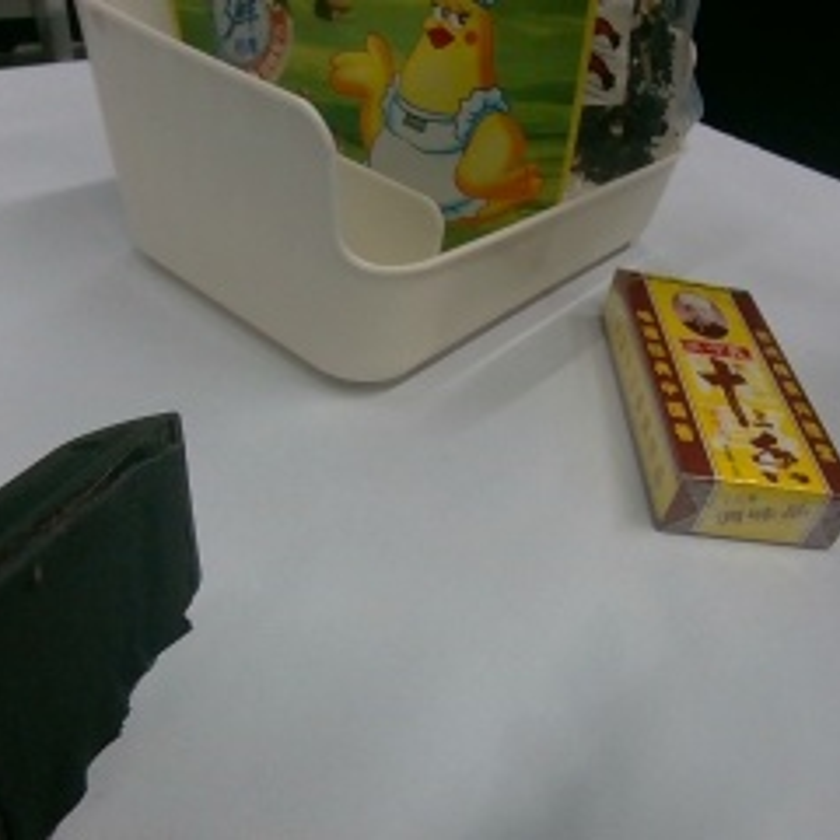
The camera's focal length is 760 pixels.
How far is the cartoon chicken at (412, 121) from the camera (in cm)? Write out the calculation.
Actual span ≈ 4.7 cm
Edge pixels: (362, 135), (501, 99)
Span in pixels = sqrt((501 - 362)^2 + (135 - 99)^2) = 144 px
Depth = focal length * actual span / span in pixels = 760 * 4.7 / 144 = 24.8 cm
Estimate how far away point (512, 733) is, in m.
0.172
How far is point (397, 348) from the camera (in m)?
0.241
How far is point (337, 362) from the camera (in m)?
0.242
